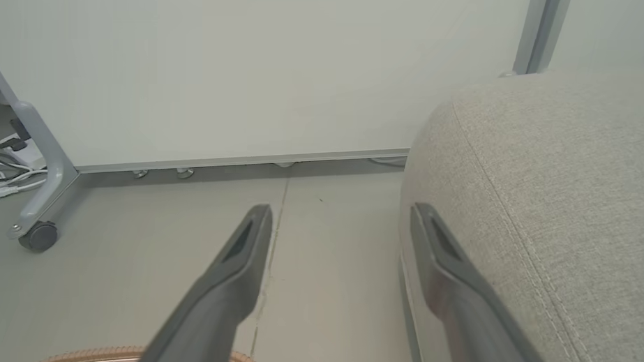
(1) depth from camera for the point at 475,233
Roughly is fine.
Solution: 25 centimetres or so.
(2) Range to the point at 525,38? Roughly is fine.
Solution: Estimated at 57 centimetres.
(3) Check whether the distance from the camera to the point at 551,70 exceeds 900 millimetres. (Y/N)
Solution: N
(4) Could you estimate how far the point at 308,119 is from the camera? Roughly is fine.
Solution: It's 69 centimetres away.
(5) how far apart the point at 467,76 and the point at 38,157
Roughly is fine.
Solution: About 107 centimetres.
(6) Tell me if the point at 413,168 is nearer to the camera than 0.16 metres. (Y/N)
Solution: N
